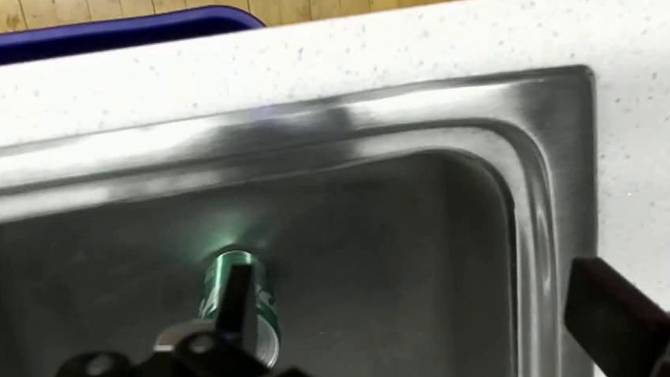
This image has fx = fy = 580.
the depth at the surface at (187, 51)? 297 millimeters.
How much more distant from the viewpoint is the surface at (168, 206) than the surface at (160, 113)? 139 millimeters.
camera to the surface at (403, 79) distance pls 320 millimeters.
